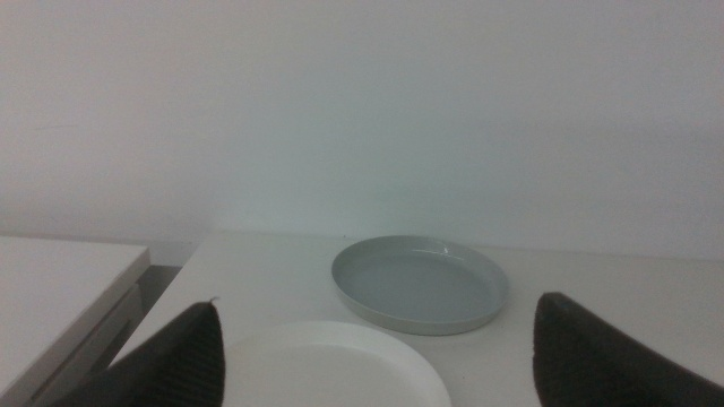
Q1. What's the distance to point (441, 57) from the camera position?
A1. Roughly 57.5cm

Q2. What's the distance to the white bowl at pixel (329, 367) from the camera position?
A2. Roughly 41.5cm

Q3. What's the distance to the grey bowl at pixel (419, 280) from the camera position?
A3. Roughly 55.8cm

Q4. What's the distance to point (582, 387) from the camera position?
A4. Roughly 9.6cm

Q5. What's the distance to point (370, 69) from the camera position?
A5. Roughly 58.2cm

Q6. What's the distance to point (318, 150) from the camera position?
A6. Roughly 62.1cm

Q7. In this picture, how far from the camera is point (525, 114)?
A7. Roughly 59.7cm

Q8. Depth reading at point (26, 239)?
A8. Roughly 60.9cm

